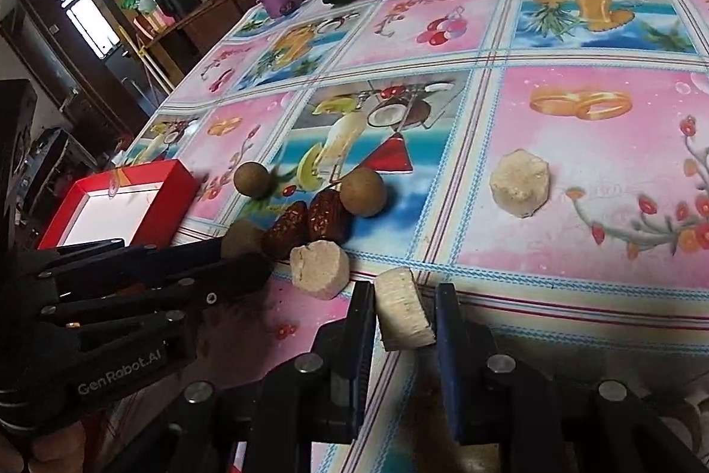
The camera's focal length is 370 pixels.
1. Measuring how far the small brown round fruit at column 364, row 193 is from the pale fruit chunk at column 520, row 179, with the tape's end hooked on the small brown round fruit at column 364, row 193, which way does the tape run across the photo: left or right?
right
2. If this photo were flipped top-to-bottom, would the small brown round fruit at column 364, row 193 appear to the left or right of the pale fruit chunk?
left
